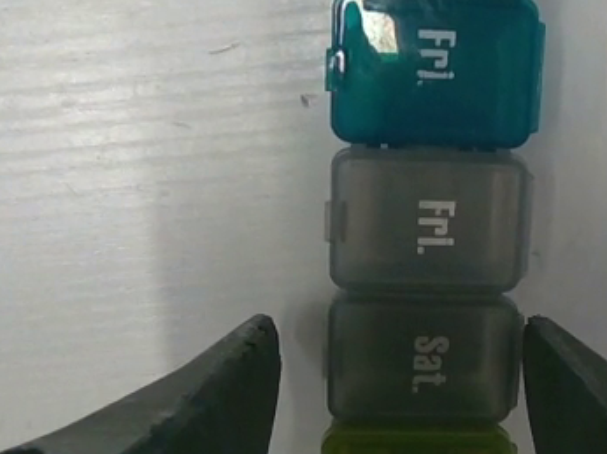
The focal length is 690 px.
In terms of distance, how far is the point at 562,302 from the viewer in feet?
0.500

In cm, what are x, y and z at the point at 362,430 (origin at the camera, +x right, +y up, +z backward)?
(1.2, -4.2, -13.9)

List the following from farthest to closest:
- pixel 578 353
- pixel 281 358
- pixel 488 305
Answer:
pixel 281 358 > pixel 488 305 > pixel 578 353

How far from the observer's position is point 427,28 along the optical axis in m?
0.125

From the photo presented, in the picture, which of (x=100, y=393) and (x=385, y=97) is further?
(x=100, y=393)

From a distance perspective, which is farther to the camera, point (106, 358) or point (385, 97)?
point (106, 358)

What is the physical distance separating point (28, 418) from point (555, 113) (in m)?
0.141

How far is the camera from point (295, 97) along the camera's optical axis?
152 millimetres

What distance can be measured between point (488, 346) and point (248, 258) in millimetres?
58

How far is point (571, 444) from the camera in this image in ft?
0.330

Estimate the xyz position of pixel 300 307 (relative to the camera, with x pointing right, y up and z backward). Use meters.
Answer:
(0.000, -0.019, -0.159)

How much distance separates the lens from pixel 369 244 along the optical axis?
13.3 cm

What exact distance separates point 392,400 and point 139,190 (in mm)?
73

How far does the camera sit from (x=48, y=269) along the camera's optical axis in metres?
0.164

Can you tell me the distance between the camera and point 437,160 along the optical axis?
5.05 inches

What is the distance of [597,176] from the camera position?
14.7 cm

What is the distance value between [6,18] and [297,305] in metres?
0.087

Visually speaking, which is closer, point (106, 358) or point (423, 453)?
point (423, 453)

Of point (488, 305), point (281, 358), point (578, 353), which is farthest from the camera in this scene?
point (281, 358)

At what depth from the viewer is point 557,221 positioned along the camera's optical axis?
15.0cm

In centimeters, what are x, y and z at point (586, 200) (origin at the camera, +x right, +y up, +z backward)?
(6.4, 0.6, -14.8)

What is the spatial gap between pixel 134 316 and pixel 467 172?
0.084 m

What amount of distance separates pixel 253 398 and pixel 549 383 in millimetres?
54
